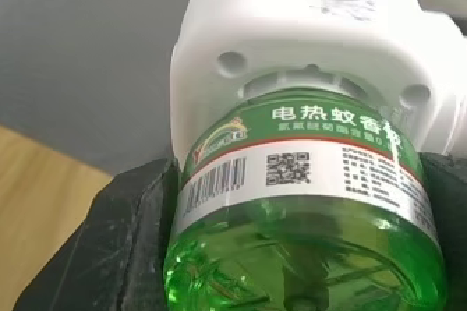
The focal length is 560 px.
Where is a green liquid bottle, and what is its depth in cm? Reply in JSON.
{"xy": [304, 260], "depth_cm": 7.7}
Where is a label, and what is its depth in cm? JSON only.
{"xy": [301, 142], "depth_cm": 7.9}
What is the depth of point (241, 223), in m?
0.07
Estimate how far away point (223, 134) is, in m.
0.09
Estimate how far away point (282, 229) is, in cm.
7.2
